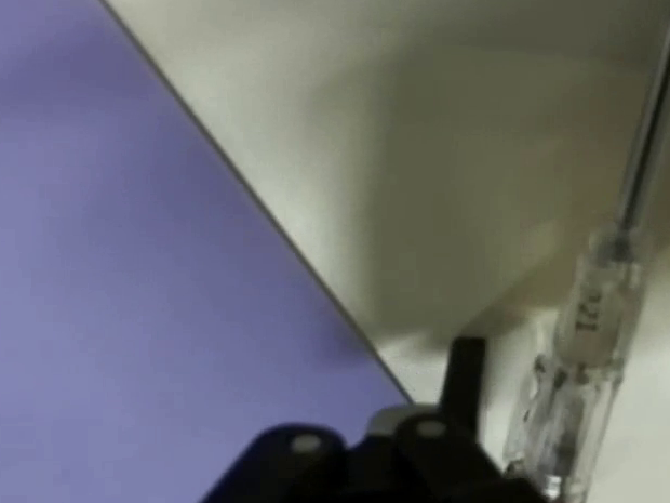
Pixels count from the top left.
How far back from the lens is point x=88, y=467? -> ~0.18 m
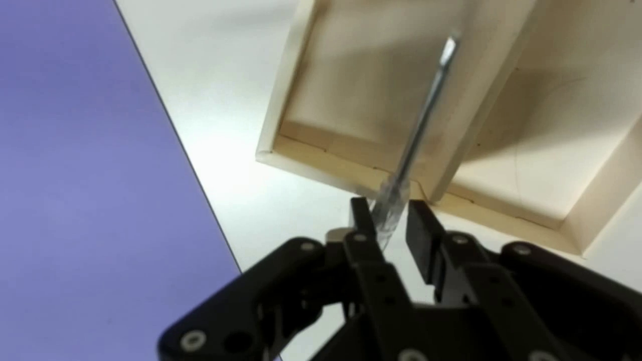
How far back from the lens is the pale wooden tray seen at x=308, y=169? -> ~0.19 m
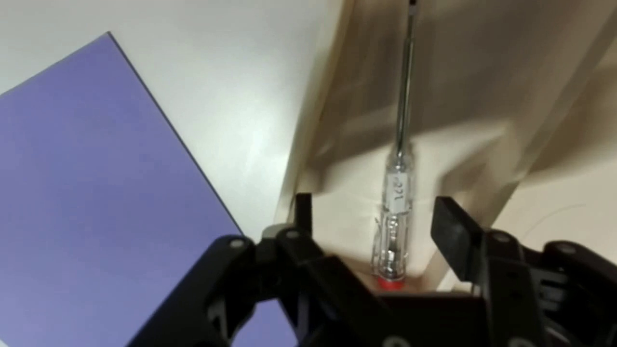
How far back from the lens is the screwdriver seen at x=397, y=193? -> ~0.18 m
